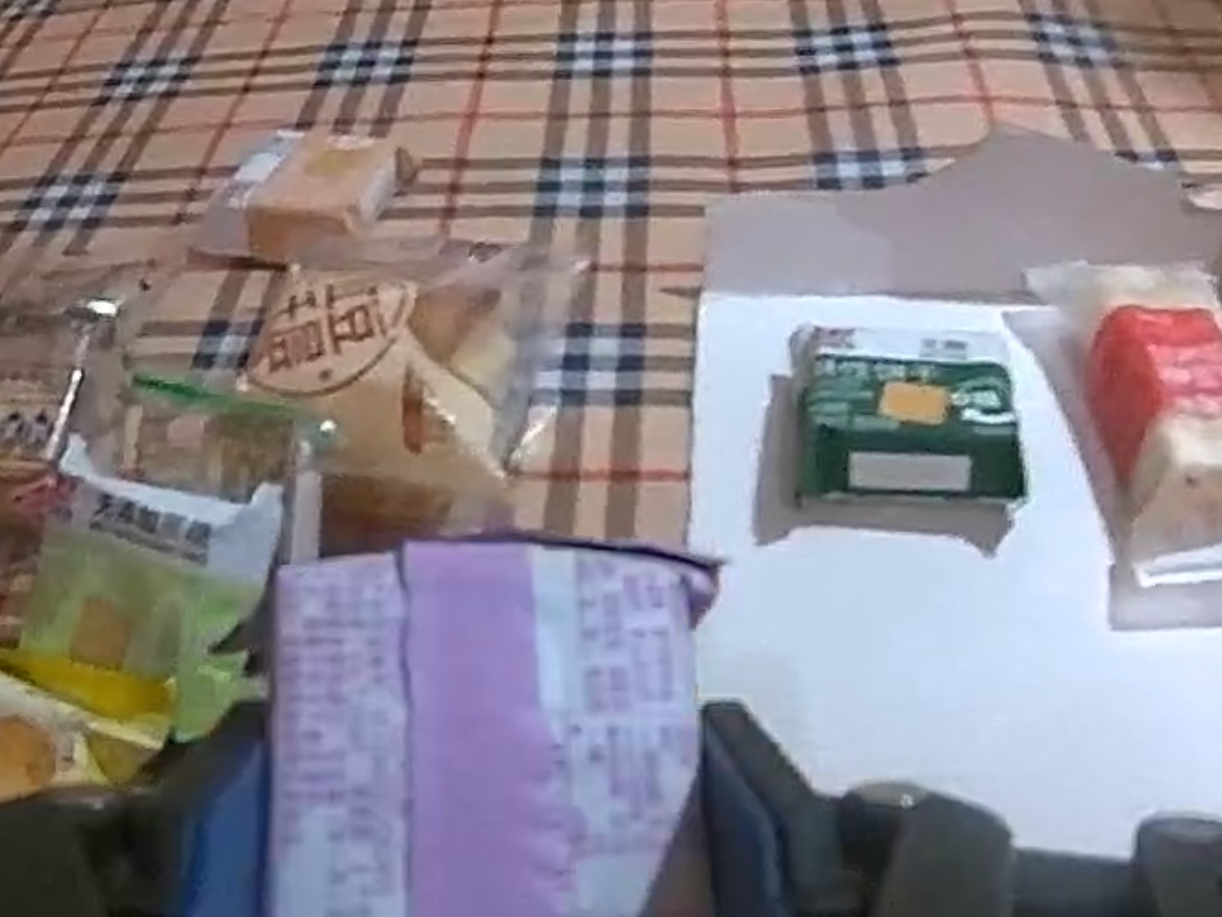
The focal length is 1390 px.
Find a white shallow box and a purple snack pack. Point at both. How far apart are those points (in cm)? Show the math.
White shallow box: at (1043, 727), depth ≈ 28.6 cm
Purple snack pack: at (487, 745), depth ≈ 12.8 cm
Difference across the image ≈ 12.8 cm
Depth difference = 28.6 - 12.8 = 15.8 cm
Straight-line distance = sqrt(difference across the image^2 + depth difference^2) = sqrt(12.8^2 + 15.8^2) = 20.3 cm
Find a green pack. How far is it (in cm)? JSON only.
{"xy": [904, 421], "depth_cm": 32.9}
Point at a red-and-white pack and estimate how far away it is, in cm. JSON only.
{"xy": [1191, 421], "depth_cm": 31.5}
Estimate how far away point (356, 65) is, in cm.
56.7
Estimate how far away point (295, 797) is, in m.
0.124
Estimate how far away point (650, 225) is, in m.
0.459
